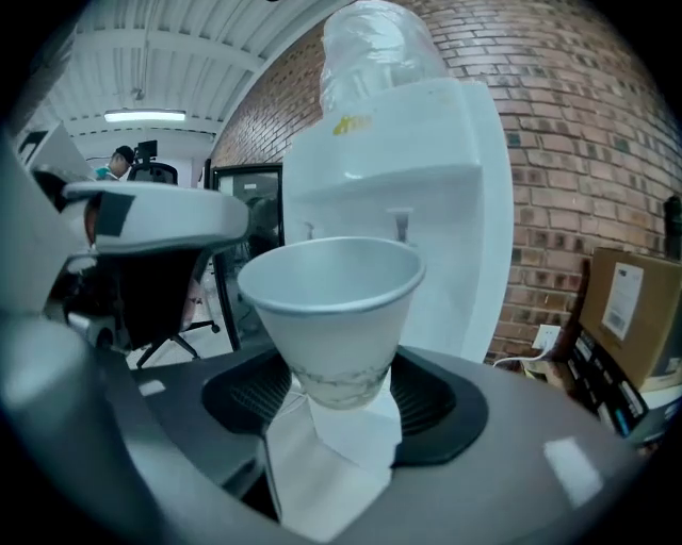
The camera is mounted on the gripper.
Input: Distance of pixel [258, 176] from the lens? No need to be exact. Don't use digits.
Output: sixty-four centimetres
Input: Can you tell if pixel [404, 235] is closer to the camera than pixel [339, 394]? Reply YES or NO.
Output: NO
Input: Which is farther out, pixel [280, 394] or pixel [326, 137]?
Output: pixel [326, 137]
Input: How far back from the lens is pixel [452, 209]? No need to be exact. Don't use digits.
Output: twelve centimetres
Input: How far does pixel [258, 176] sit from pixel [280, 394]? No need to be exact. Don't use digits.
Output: eighty-four centimetres
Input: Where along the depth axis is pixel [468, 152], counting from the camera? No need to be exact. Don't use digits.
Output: nine centimetres
